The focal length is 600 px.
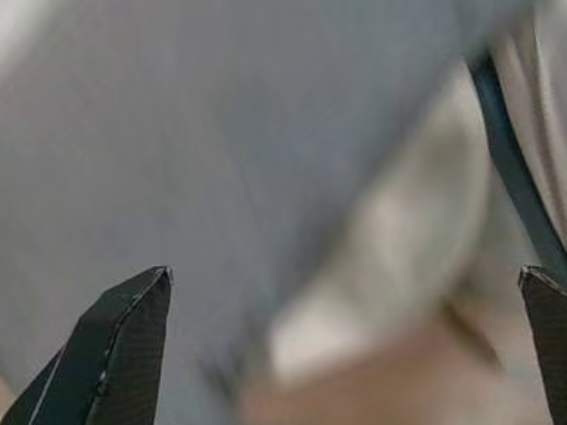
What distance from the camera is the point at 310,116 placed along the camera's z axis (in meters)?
0.277

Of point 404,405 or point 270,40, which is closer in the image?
point 270,40

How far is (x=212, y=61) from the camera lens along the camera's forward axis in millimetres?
304

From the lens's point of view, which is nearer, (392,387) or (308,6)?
(308,6)

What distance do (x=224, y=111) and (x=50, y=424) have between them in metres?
0.231

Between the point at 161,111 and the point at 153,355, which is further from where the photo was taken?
the point at 161,111

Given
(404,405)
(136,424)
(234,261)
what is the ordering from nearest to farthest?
(136,424)
(234,261)
(404,405)

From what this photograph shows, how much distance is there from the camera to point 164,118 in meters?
0.300

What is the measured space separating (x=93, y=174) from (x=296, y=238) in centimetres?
11.2

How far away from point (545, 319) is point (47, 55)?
13.44 inches

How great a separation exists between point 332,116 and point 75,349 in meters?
0.210

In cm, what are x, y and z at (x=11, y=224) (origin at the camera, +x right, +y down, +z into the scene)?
(-14.3, 0.6, 31.7)

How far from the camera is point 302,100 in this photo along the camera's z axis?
0.280 meters

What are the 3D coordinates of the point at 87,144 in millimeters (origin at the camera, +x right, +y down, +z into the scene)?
(-102, -35, 313)

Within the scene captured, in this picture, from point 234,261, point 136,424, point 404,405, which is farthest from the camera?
point 404,405

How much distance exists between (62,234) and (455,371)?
0.664 metres

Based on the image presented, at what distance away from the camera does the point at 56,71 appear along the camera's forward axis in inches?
13.81

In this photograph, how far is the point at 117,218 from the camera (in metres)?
0.288

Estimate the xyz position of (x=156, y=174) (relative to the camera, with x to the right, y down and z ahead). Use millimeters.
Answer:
(-61, -18, 288)

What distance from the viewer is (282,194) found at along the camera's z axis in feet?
0.883

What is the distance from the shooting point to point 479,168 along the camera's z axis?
1.102 feet

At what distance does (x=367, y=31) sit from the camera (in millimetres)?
284

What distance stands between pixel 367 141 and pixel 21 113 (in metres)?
0.206
